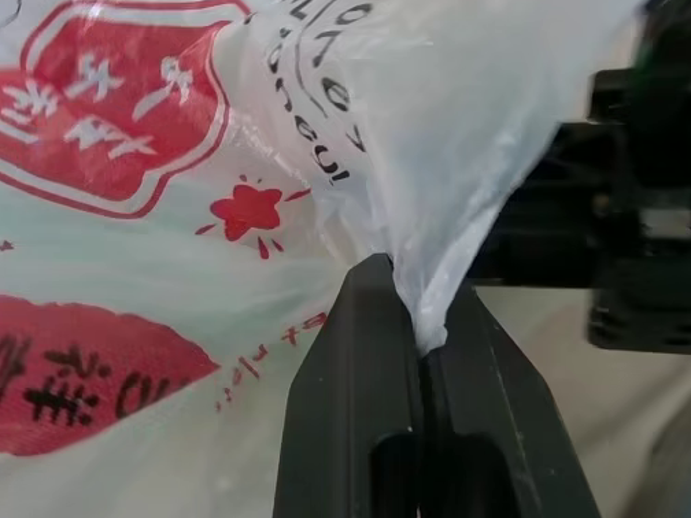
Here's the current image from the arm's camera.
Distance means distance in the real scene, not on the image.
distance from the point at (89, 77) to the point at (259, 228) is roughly 8cm
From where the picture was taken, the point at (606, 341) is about 12cm away.
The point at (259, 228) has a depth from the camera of 14cm.
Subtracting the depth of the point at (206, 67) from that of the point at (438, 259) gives -8cm.
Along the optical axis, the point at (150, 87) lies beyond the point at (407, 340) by 10cm.
